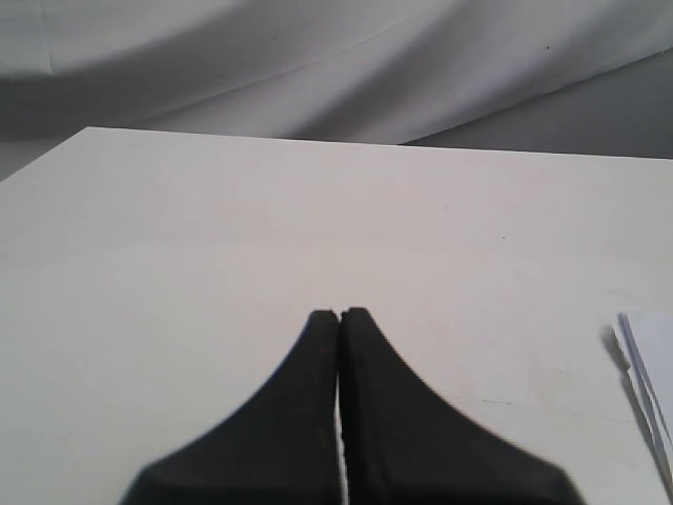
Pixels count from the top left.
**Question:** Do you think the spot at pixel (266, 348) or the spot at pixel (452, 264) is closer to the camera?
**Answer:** the spot at pixel (266, 348)

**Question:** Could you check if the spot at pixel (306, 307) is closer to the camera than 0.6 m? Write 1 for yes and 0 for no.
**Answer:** 1

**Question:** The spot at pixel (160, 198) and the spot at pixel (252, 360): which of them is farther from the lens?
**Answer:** the spot at pixel (160, 198)

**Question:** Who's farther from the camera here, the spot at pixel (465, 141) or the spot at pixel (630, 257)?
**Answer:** the spot at pixel (465, 141)

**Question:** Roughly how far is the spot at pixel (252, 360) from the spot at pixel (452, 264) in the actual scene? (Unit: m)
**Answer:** 0.198 m

